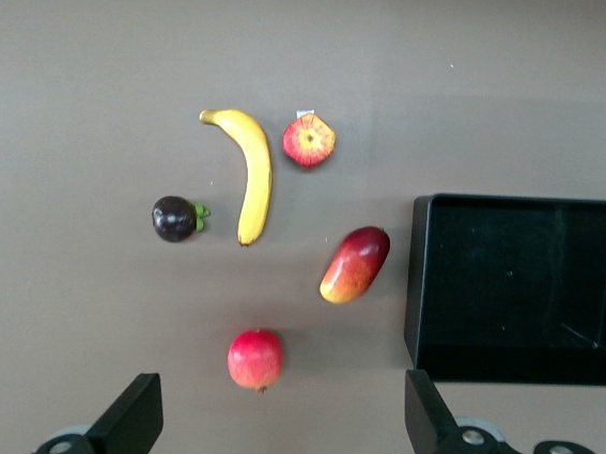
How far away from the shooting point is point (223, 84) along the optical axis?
567mm

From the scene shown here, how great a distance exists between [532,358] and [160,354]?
54.5 centimetres

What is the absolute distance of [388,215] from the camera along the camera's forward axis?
0.592 m

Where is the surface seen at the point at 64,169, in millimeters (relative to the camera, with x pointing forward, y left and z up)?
(582, 333, 81)

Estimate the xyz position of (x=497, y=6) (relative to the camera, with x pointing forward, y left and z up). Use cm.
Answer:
(55.2, -26.5, 30.0)

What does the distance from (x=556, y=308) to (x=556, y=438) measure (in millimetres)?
215

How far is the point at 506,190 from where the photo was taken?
1.926 feet

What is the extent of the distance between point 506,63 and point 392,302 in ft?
1.224

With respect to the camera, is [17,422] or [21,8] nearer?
[21,8]

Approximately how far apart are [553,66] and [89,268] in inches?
28.20

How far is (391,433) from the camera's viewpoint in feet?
2.093

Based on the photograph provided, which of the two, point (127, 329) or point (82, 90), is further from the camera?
point (127, 329)

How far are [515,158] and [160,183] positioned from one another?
504mm

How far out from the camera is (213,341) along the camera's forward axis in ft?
2.024

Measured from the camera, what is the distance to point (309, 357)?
0.620 m

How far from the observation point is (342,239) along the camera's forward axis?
596mm

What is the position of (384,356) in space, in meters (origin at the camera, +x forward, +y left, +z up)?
(0.621, -0.122, -0.195)

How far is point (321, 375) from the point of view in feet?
2.048

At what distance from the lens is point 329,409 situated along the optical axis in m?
0.632

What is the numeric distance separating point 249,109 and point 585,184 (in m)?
0.493

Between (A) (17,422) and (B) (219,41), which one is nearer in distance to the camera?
(B) (219,41)
